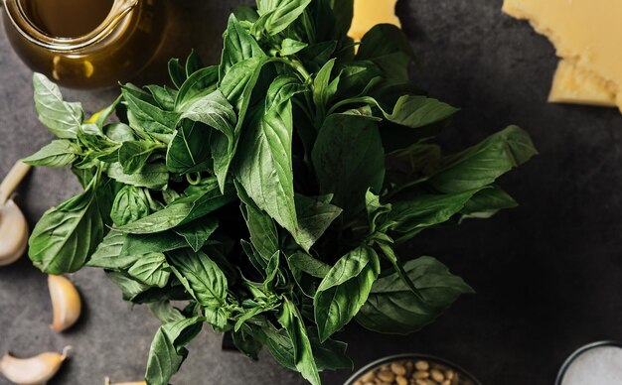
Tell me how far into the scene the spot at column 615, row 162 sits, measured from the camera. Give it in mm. About 763 mm
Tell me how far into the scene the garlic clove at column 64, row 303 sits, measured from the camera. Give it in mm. About 761 mm
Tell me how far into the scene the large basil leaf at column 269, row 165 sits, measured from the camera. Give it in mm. About 574 mm
